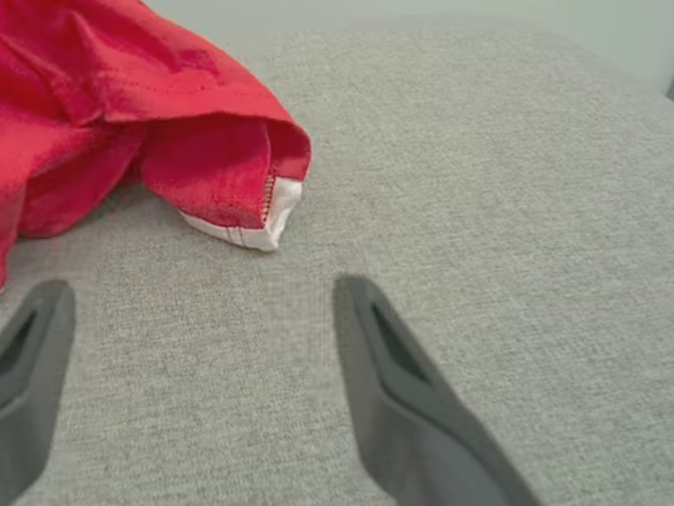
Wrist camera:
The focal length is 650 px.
How far does pixel x=568, y=322 lie from the point of view of this shot? No need to be exact. -> 24 cm.
Depth of pixel x=431, y=52 from the viewer? No need to be exact. -> 41 cm.
Report the depth value at pixel x=668, y=202. No need to be exact. -> 31 cm.
Checking: how far is pixel x=184, y=445 from my camera right now? No need to be exact. -> 18 cm.
Would you say pixel x=261, y=470 sits under 10 cm away from the camera? -> No.
